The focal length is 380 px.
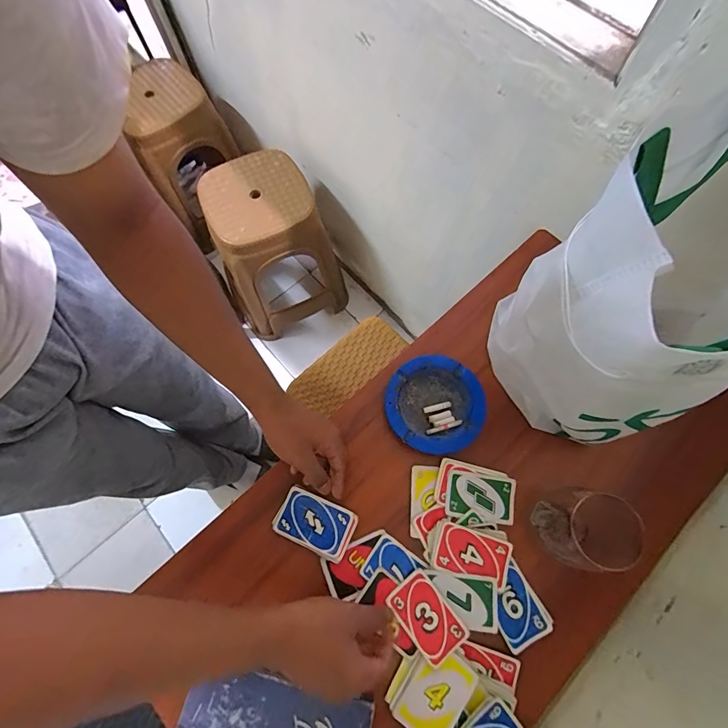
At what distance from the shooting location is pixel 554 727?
383 mm

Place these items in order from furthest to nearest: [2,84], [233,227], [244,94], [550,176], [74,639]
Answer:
[244,94], [233,227], [550,176], [74,639], [2,84]

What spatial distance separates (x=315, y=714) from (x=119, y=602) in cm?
24.7

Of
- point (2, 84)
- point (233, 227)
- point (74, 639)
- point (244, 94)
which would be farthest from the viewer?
point (244, 94)

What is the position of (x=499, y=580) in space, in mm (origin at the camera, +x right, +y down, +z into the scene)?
(157, 251, 441)

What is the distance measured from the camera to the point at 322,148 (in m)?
1.00

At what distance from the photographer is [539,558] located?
17.91 inches

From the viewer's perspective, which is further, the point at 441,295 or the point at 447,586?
the point at 441,295

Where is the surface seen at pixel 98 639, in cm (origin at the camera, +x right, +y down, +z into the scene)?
(-19.1, 19.8, 27.3)

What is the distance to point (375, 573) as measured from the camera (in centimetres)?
45.2

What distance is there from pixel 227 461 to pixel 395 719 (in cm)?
77.2

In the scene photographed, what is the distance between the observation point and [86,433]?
1.818 ft

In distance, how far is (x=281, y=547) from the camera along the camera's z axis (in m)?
0.49

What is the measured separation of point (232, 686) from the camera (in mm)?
402

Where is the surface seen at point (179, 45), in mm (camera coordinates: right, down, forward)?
(-555, -958, 1143)

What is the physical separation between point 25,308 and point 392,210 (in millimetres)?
749

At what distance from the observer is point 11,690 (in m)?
0.23

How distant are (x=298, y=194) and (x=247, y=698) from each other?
3.165 feet

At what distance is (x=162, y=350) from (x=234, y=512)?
1.022 ft

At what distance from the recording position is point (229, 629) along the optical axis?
0.31m

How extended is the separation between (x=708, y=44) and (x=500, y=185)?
0.969 ft

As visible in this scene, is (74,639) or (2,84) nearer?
(2,84)

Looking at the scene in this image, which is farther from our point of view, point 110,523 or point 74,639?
point 110,523
